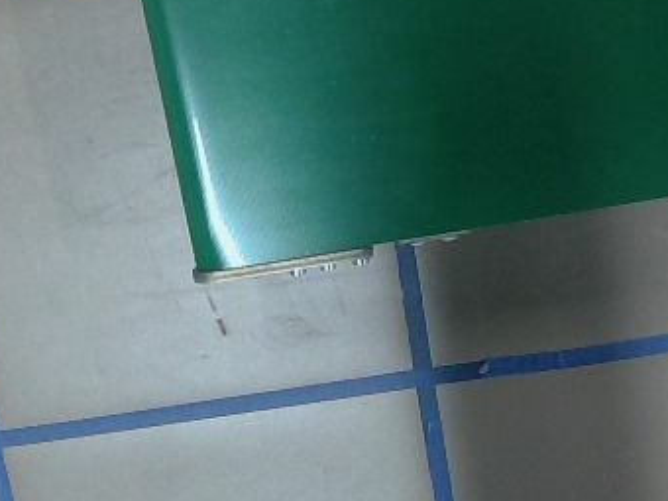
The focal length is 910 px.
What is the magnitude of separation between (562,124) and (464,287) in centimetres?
11.9

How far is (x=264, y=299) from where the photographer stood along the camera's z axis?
18.94 inches

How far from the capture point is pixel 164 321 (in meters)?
0.485

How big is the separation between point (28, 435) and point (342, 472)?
17.3cm

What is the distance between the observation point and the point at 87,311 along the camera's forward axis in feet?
1.594

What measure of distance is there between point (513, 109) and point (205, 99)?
13.2cm

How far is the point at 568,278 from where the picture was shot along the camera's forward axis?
472mm

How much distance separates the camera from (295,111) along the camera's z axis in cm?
38.9

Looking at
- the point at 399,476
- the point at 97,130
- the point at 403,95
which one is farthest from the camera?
the point at 399,476

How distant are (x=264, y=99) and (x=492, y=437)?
0.739 ft

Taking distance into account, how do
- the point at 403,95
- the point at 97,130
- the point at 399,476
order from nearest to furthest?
the point at 403,95
the point at 97,130
the point at 399,476

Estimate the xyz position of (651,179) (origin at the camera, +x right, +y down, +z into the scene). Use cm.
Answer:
(13.5, -3.0, 38.9)

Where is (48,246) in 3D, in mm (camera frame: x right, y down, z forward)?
(-151, -2, 479)

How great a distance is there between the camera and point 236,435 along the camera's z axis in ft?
1.629

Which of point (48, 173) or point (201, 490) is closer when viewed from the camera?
point (48, 173)

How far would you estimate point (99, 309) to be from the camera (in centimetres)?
48.5

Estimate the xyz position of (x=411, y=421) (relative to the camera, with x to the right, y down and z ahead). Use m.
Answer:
(0.042, 0.092, 0.491)

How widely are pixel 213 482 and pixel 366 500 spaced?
8.4 centimetres

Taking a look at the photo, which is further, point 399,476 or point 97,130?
point 399,476

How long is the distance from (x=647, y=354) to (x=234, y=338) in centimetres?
21.7

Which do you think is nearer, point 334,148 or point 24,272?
point 334,148

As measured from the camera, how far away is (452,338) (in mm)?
481

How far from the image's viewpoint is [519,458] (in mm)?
493
